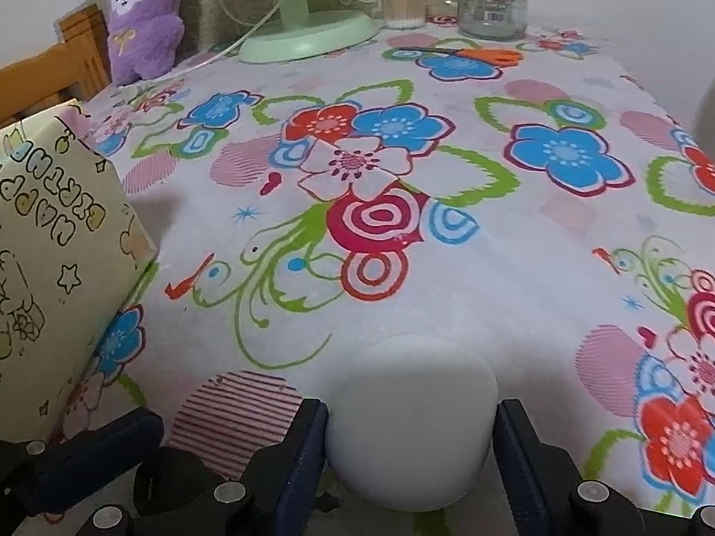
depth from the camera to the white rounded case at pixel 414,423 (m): 0.108
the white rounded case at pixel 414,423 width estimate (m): 0.045
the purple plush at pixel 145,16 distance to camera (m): 0.387
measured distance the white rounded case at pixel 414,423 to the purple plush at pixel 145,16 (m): 0.610
